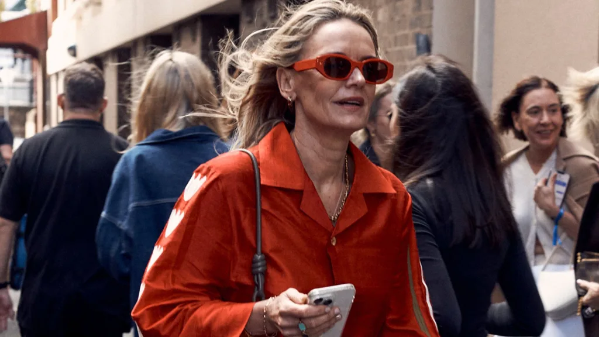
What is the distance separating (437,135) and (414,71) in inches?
10.3

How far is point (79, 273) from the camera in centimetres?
499

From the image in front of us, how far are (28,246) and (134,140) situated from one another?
1.05 meters

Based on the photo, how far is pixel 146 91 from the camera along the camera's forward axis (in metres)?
4.38

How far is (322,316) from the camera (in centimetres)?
221

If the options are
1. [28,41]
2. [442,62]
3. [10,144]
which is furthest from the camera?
[28,41]

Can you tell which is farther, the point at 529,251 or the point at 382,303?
the point at 529,251

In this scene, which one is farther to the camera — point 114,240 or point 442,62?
point 114,240

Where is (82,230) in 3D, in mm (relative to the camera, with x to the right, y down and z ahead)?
(-1122, 322, 5008)

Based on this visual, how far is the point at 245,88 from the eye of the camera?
2906 millimetres

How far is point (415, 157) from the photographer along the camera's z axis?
326 cm

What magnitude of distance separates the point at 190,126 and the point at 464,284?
1630 millimetres

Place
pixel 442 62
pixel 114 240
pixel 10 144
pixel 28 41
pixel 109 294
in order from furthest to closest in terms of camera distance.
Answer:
pixel 28 41 → pixel 10 144 → pixel 109 294 → pixel 114 240 → pixel 442 62

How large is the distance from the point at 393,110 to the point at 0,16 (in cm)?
4609

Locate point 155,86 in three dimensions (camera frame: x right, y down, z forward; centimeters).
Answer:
(-65, -37, 436)

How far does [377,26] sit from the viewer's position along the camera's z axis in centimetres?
852

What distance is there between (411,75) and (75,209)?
2.32 m

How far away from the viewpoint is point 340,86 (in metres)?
2.61

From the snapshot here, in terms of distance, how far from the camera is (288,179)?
2537 millimetres

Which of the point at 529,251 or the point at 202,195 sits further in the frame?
the point at 529,251

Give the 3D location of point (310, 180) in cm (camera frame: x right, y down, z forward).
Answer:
(3, 3, 261)

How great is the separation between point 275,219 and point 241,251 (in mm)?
123

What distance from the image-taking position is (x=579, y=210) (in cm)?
507
